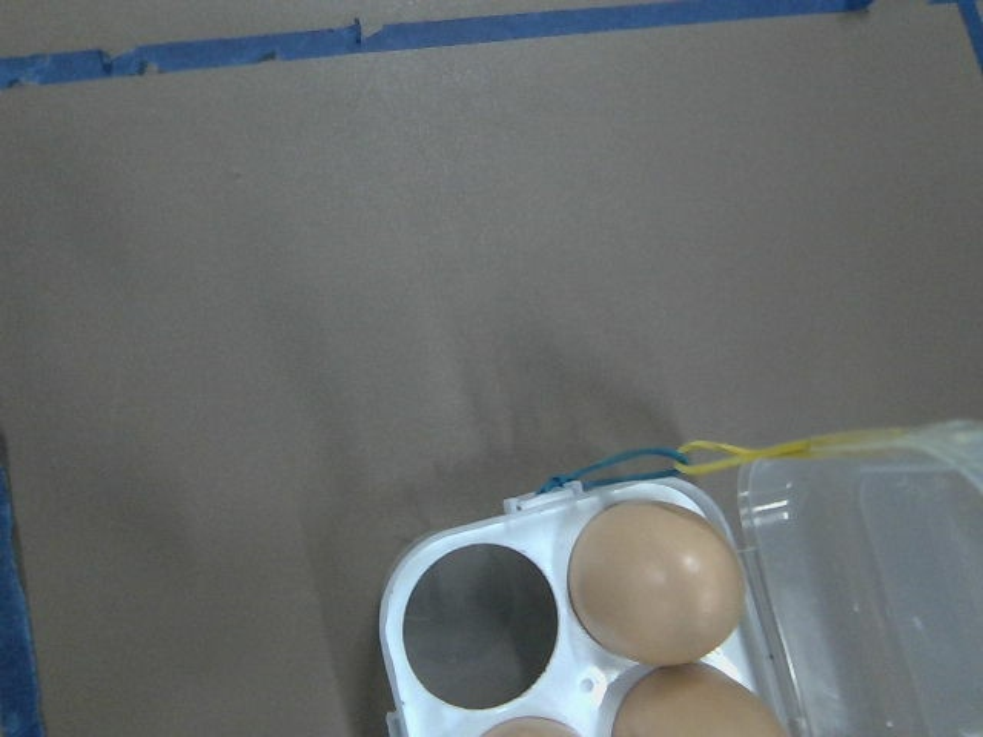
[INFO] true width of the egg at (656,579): 4.5 cm
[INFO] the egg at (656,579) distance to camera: 17.9 cm
